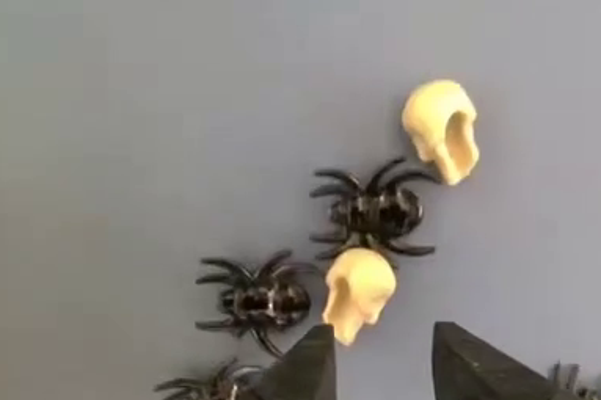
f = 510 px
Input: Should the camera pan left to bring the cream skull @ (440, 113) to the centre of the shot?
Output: no
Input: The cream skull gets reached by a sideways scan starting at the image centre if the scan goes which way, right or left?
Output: right
